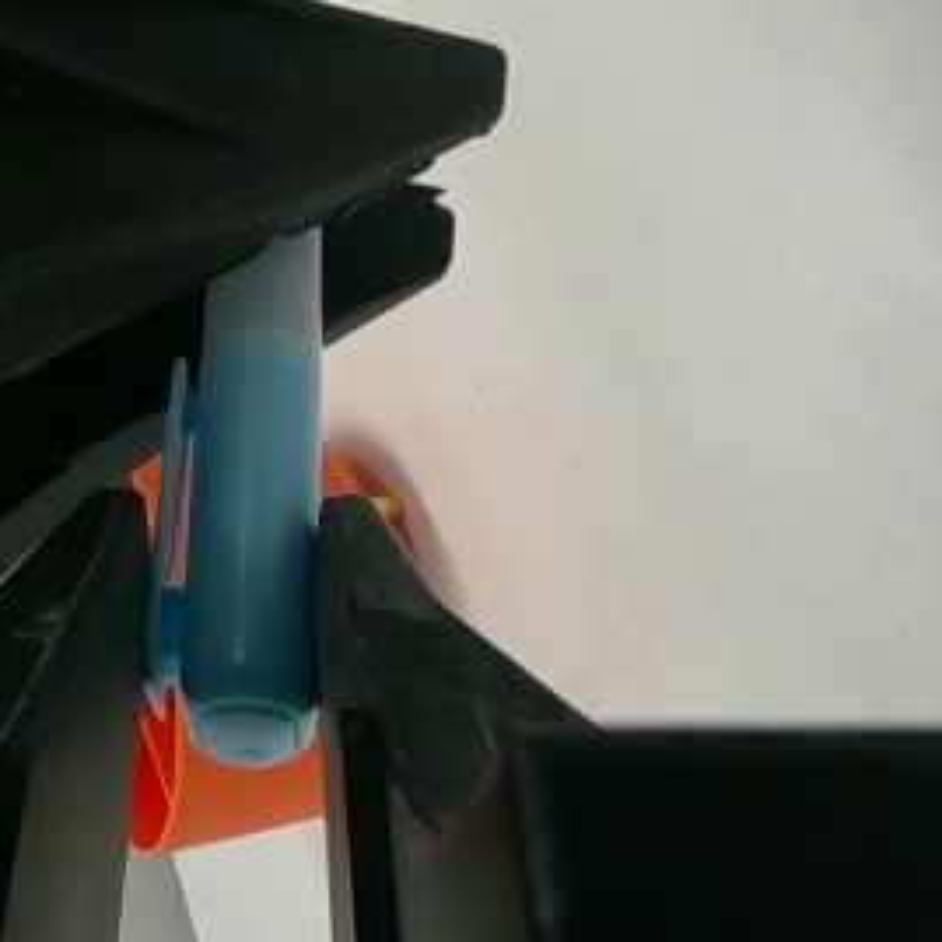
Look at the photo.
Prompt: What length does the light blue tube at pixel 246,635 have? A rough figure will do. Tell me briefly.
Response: Probably 6 cm.

